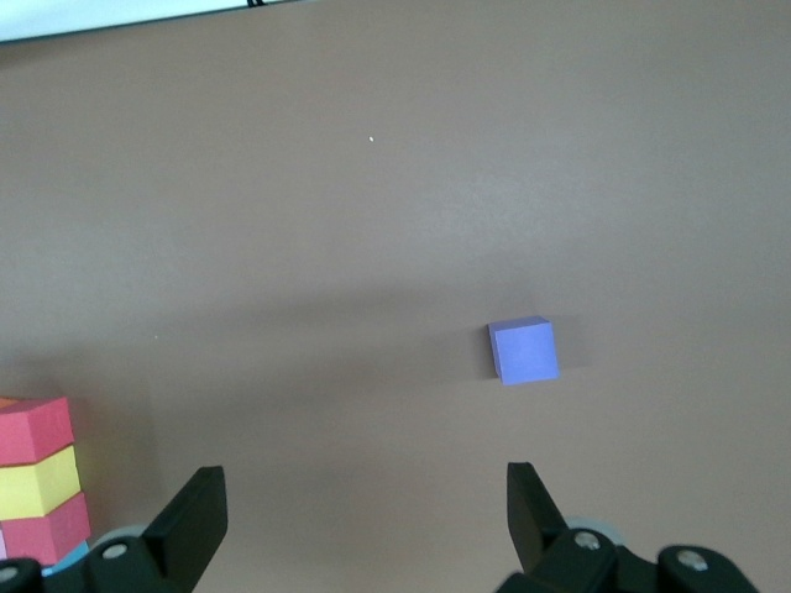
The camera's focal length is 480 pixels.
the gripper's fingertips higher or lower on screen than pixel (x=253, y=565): Higher
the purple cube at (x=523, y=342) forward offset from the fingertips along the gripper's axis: 33.8 cm
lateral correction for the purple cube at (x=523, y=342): Right
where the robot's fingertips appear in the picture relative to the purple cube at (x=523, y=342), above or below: Below
